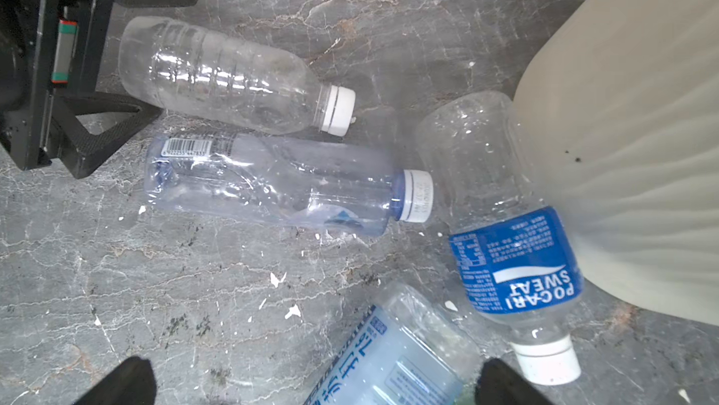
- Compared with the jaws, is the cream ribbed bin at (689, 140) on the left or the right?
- Right
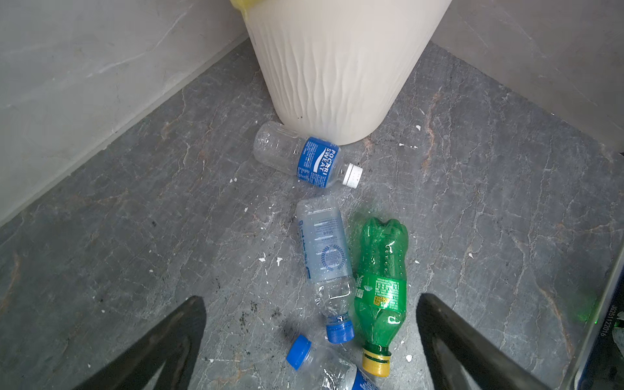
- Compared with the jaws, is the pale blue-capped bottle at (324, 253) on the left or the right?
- Right
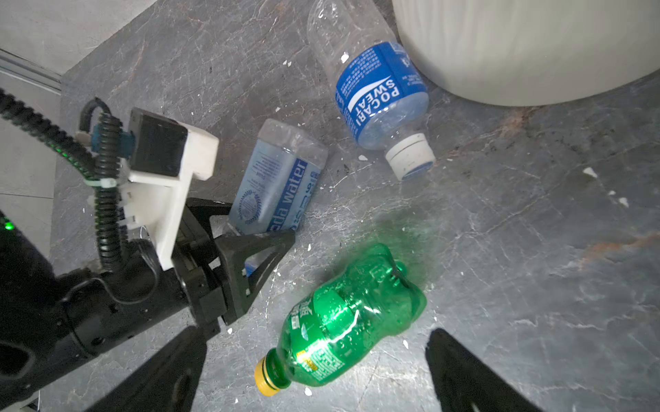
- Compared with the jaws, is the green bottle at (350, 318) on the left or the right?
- Right
